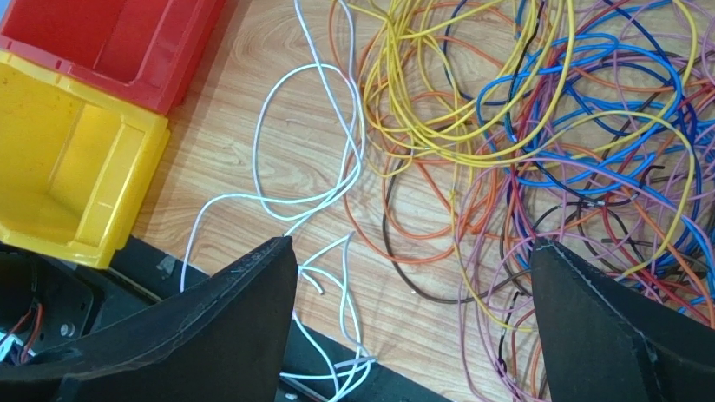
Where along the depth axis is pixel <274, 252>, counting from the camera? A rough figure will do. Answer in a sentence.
That's 5 in.

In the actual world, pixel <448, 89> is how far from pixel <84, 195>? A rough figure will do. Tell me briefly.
Straight line: 14 in.

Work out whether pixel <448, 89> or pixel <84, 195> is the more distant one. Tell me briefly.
Farther: pixel <84, 195>

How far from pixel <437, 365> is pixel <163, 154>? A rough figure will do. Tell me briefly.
Somewhere around 11 in.

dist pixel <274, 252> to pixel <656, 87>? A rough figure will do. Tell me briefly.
roughly 8 in

